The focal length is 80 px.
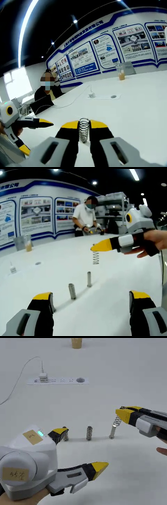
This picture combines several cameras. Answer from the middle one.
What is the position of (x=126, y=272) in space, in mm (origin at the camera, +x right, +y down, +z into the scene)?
(194, 90, 321)

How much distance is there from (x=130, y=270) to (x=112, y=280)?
12.9cm

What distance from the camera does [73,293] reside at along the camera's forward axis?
0.677ft

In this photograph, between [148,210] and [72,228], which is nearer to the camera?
[148,210]

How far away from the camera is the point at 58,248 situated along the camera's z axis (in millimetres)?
726

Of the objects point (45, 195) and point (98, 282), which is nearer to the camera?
point (98, 282)

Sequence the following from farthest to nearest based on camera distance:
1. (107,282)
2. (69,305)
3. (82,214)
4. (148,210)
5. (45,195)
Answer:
(45,195) > (82,214) > (107,282) > (69,305) > (148,210)

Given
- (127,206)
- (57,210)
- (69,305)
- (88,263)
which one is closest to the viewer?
(69,305)

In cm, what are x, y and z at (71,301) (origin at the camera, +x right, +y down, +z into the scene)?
(-3.7, 14.1, 20.5)

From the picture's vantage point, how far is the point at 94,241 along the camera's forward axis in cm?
101.6

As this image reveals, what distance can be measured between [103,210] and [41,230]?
2.01 metres

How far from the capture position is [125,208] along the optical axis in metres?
2.71

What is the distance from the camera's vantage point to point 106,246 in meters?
0.17

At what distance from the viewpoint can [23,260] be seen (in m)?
0.50

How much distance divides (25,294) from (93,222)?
5.653 feet

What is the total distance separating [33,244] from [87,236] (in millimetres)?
1454

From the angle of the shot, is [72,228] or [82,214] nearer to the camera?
[82,214]

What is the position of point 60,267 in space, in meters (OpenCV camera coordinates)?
(-0.116, 0.075, 0.400)

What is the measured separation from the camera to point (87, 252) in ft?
2.00

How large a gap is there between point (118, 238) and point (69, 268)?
29.0cm

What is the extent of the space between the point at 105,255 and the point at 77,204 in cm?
255.5

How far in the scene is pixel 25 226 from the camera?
61.68 inches

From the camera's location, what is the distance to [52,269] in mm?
381
